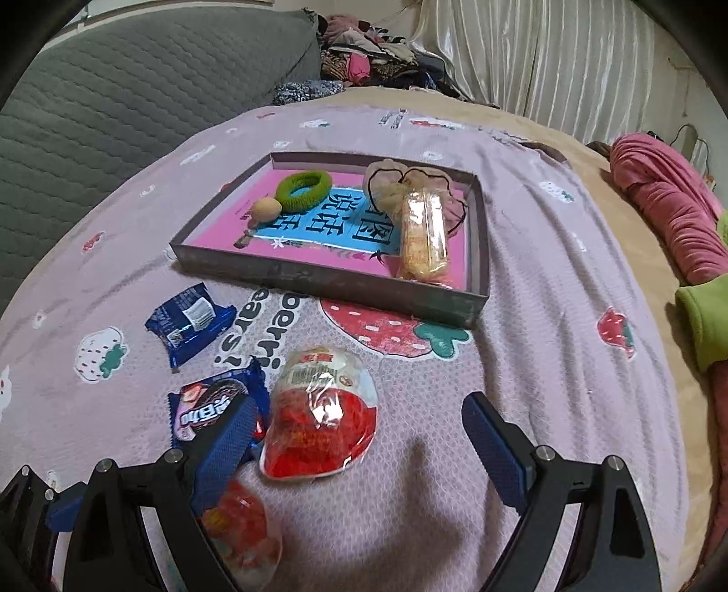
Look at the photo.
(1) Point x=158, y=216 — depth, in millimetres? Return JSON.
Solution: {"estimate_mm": 307}
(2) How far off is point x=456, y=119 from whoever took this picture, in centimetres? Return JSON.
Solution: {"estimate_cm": 63.6}
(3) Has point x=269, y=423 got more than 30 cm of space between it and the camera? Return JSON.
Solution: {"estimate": false}
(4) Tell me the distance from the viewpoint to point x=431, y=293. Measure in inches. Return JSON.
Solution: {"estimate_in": 7.6}
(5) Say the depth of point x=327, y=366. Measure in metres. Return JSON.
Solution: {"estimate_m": 0.125}
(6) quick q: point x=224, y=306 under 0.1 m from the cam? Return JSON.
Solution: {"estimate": false}
